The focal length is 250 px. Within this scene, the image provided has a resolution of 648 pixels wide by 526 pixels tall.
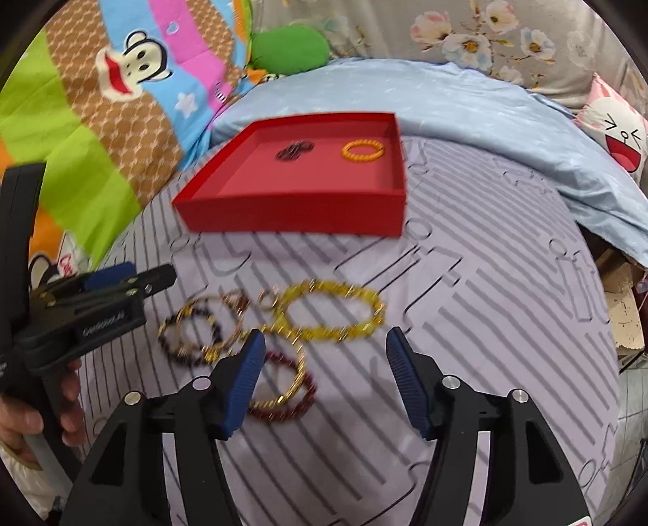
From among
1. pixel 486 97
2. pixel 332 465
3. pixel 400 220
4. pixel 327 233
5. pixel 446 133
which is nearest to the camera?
pixel 332 465

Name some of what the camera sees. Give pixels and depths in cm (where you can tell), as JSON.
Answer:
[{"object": "orange bracelet", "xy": [363, 151]}, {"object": "dark red bracelet", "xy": [310, 392]}, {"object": "red tray", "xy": [292, 215], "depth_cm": 21.9}, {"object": "dark beaded bracelet", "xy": [295, 151]}, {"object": "yellow beaded bracelet", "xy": [332, 314]}]

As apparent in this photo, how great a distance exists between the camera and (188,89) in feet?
1.212

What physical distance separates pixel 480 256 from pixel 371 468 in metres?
0.193

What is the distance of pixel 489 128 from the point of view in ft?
1.050

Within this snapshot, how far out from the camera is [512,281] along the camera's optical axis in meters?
0.176

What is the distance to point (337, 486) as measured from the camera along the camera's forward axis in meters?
0.110

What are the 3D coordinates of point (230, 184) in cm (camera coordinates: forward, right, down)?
(32.2, -13.3, -12.4)

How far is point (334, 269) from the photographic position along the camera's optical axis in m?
0.208

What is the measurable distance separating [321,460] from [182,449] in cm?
11.0

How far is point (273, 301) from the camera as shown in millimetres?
198

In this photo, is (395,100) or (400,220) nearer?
(400,220)

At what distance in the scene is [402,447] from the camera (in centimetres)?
12.1

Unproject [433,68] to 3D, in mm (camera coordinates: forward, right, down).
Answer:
(672, 425, -798)

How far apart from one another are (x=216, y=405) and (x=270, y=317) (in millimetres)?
123

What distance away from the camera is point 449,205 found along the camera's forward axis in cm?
24.2

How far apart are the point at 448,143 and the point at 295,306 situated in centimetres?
35.6

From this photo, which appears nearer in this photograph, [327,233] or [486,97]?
[327,233]
